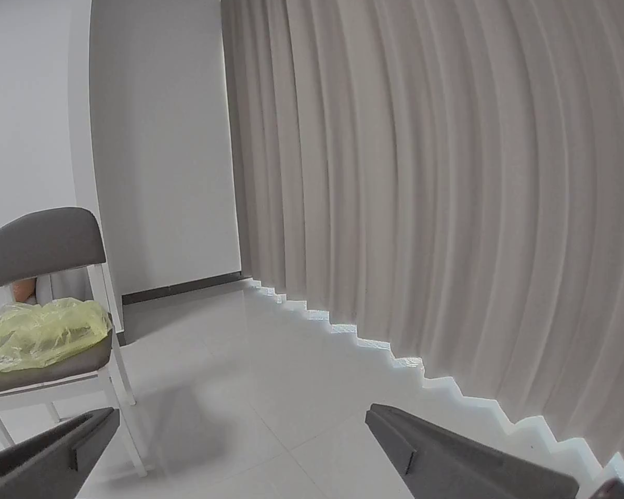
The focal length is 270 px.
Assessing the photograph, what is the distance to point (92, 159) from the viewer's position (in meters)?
1.04

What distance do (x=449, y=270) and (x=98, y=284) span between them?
1216mm

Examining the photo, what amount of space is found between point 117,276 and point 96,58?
5.812 ft

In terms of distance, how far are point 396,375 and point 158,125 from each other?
7.603 feet

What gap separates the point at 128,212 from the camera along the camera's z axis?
5.737 feet

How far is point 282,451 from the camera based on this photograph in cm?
70.4

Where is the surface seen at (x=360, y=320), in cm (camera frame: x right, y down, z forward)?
(25.5, 35.8, 138.6)

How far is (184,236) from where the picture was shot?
2065 millimetres

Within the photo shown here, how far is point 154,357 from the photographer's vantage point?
115.6 cm

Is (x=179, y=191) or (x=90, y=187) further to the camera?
(x=179, y=191)

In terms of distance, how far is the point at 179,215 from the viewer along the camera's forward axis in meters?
2.02

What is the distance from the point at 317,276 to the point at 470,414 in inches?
42.47

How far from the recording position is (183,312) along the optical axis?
67.44 inches

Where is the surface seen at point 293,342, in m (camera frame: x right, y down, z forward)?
(-0.089, 0.492, 1.385)

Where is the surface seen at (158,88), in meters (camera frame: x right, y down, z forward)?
(-1.154, -1.356, 1.793)

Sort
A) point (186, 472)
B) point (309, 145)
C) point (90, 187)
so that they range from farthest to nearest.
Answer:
point (309, 145) → point (90, 187) → point (186, 472)

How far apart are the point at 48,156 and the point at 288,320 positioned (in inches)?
80.97

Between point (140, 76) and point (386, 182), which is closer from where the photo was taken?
point (386, 182)

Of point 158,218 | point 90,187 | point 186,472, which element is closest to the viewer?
point 186,472

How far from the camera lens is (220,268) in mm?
2307

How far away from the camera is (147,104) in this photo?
5.738 ft

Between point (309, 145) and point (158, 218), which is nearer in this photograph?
point (309, 145)

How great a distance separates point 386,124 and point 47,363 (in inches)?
56.72
